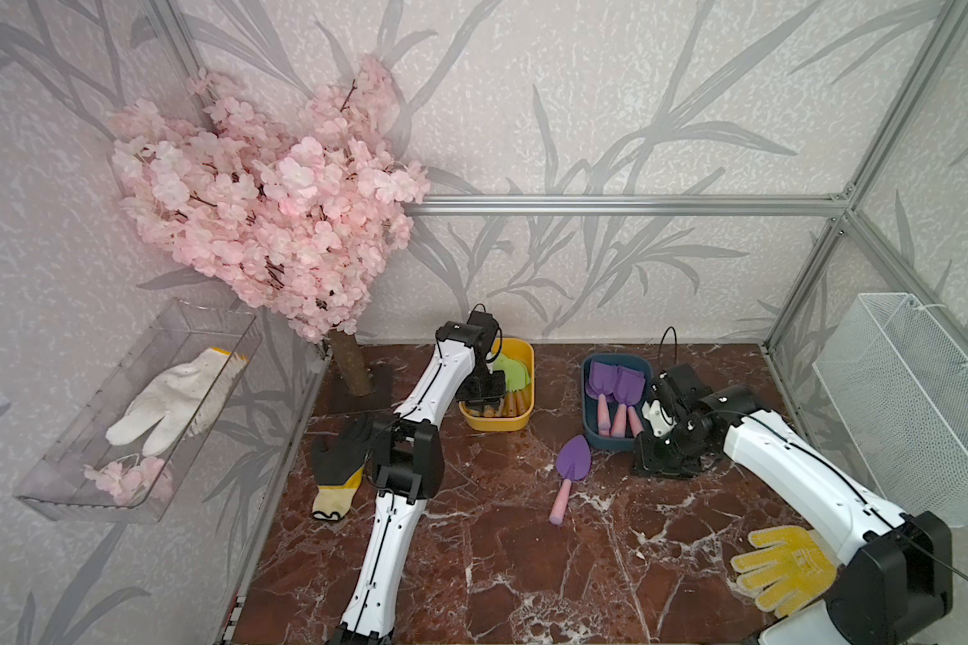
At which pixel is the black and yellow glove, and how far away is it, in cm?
(331, 435), 105.7 cm
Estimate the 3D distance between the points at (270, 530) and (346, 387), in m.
0.34
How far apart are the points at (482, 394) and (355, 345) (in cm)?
31.3
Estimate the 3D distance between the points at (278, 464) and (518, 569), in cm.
59.8
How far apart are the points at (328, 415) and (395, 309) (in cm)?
30.5
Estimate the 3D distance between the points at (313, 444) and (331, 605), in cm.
34.7
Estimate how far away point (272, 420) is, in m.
1.06
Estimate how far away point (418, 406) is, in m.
0.70
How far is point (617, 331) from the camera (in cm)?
125.8
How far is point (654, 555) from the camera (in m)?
0.89
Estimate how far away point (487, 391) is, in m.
0.96
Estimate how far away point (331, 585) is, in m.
0.85
